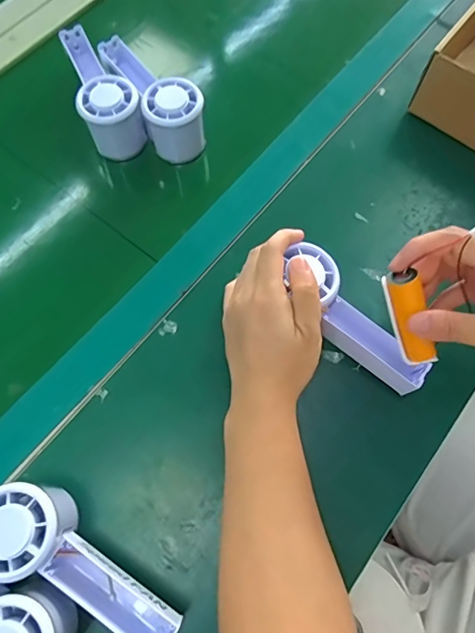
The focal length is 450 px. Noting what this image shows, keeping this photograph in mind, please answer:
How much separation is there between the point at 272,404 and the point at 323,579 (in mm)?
115

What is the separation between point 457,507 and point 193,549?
0.36 m

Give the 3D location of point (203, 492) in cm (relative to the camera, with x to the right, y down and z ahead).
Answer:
(-2.6, 13.7, 35.2)

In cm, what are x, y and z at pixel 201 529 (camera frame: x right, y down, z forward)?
(-2.7, 16.2, 34.2)

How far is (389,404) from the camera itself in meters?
0.38

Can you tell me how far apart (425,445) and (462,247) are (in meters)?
0.18

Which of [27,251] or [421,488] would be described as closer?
[27,251]

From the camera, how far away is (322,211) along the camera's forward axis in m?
0.44

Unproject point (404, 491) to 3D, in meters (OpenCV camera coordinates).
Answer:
(0.134, 0.140, 0.360)

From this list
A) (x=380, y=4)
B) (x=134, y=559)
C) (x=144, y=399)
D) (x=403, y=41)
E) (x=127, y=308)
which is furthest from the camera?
(x=380, y=4)

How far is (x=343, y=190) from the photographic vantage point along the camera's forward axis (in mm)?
444

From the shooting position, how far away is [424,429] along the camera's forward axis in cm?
37.5

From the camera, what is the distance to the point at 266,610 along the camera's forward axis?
10.72 inches

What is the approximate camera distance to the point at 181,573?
13.12 inches

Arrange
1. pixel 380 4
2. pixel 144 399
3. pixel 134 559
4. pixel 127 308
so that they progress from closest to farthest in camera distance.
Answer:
pixel 134 559 < pixel 144 399 < pixel 127 308 < pixel 380 4

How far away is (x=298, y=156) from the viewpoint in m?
0.46

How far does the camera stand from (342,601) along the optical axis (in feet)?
0.96

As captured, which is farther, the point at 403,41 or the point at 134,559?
the point at 403,41

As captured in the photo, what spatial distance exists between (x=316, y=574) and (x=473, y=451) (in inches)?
13.96

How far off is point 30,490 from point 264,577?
16.2 centimetres

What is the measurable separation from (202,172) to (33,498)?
37.4cm

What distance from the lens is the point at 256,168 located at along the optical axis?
0.45 metres
